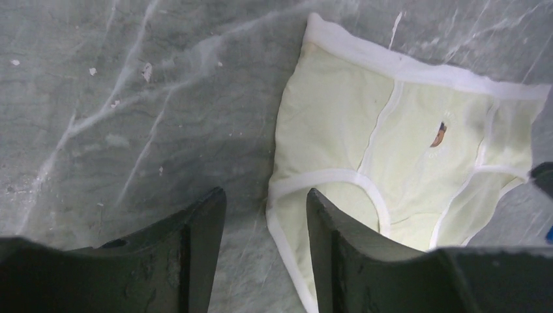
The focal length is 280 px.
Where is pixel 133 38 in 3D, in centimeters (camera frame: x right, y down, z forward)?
(-5.8, -4.9, 11.4)

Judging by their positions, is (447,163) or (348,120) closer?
(348,120)

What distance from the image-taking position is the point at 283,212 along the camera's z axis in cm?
17.8

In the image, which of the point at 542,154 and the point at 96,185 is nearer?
the point at 96,185

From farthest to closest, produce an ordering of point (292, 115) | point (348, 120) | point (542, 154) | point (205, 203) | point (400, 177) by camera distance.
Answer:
point (542, 154), point (400, 177), point (348, 120), point (292, 115), point (205, 203)

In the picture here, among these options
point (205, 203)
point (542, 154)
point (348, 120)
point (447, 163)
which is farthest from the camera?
point (542, 154)

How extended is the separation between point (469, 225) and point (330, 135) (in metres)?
0.235

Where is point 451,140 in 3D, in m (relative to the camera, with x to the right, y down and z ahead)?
(0.151, -0.015, 0.241)

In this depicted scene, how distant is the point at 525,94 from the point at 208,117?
31.9 cm

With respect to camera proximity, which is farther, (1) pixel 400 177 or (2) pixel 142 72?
(1) pixel 400 177

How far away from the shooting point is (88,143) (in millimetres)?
117

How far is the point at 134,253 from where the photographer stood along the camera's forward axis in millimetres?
62

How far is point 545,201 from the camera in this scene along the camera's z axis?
1.284ft

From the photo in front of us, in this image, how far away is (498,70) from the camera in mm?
243

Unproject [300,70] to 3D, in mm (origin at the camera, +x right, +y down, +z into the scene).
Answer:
(14, -48, 153)

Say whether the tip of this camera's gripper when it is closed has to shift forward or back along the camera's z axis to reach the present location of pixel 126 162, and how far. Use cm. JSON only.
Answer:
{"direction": "back", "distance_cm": 2.3}

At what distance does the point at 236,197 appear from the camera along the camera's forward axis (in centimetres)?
15.8

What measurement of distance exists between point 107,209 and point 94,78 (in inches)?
2.29

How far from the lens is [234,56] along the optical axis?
0.135m

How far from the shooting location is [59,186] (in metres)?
0.117

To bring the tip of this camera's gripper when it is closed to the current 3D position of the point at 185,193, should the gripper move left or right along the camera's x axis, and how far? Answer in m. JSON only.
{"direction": "left", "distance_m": 0.040}

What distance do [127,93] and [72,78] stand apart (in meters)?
0.019

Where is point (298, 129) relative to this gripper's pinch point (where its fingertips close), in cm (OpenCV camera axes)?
(2.0, -3.4, 1.6)

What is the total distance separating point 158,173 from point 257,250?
80mm

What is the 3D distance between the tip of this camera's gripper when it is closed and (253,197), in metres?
0.017

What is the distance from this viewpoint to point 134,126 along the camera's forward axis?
0.123m

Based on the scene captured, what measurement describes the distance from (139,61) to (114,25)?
0.051 feet
